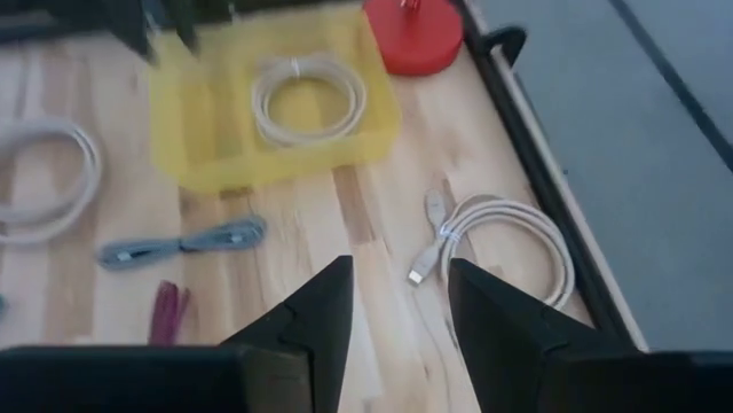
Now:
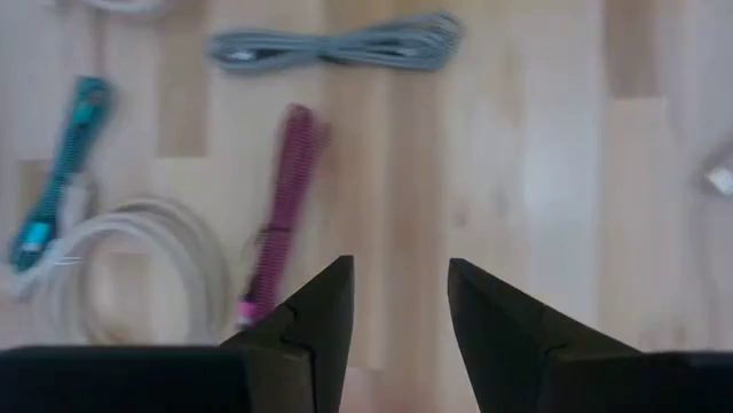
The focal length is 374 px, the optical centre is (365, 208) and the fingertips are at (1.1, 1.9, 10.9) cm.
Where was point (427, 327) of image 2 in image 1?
out of view
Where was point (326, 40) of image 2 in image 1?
[184, 239]
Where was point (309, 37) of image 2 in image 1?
[172, 238]
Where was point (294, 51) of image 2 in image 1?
[161, 248]
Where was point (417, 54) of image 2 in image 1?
[242, 239]
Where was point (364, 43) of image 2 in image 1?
[209, 237]
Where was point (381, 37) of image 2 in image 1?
[220, 232]
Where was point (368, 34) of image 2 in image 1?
[211, 232]
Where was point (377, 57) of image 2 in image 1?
[218, 245]
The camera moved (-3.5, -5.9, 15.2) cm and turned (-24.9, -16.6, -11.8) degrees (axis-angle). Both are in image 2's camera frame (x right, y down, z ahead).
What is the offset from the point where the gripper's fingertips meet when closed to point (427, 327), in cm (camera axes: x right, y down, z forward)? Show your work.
Match in image 1: out of view, so can't triangulate
Depth by eye ≈ 24.7 cm
Right of the camera = (x − centre x) × depth / focal length = (427 − 365) × 24.7 / 374 = 4.1 cm
Down from the camera = (y − centre y) × depth / focal length = (327 − 208) × 24.7 / 374 = 7.9 cm
Offset = (right, down, depth) − fingertips = (4.1, 7.9, 24.7) − (1.1, 1.9, 10.9) = (3.0, 6.0, 13.8) cm
Between the fingers? no
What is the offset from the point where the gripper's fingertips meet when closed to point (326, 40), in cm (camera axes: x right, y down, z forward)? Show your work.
Match in image 1: (184, 239)
Lens distortion: small, but the point shifts too little to triangulate reliably
Depth by eye ≈ 24.6 cm
Right of the camera = (x − centre x) × depth / focal length = (326 − 365) × 24.6 / 374 = -2.6 cm
Down from the camera = (y − centre y) × depth / focal length = (40 − 208) × 24.6 / 374 = -11.1 cm
Offset = (right, down, depth) − fingertips = (-2.6, -11.1, 24.6) − (1.1, 1.9, 10.9) = (-3.7, -13.0, 13.7) cm
Between the fingers? no
